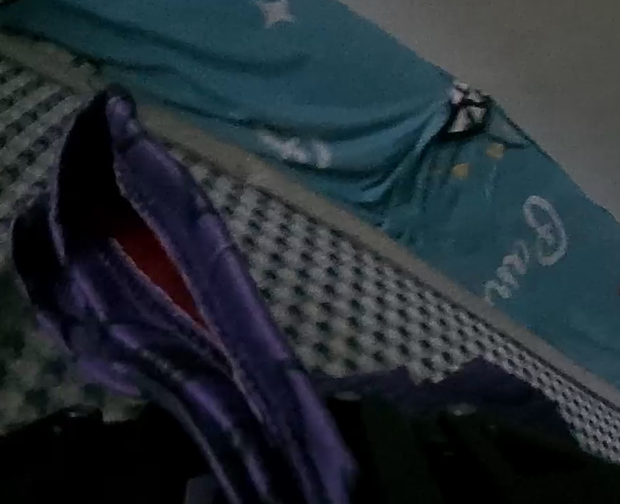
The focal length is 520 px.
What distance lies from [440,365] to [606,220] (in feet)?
1.03

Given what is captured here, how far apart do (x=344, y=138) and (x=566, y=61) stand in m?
0.29

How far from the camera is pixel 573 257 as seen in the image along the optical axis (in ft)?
1.71

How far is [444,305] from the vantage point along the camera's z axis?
409 millimetres

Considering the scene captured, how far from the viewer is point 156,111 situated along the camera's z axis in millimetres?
373

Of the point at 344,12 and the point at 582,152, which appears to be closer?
the point at 344,12

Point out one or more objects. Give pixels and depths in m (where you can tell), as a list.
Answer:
- teal printed sheet (188,3): 0.402 m
- purple garment (183,274)

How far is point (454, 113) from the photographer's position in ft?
1.50

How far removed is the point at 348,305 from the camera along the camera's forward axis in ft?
1.10

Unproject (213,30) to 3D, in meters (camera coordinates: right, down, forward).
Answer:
(-0.080, -0.190, 0.413)

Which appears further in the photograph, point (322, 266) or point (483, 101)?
point (483, 101)

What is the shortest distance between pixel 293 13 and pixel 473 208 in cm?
24.9

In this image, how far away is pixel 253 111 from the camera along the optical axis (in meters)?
0.44

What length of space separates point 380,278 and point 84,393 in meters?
0.25

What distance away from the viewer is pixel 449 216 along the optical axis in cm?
49.0

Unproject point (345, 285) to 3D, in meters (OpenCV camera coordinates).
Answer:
(0.024, 0.023, 0.349)

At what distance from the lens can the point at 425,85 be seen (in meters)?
0.45
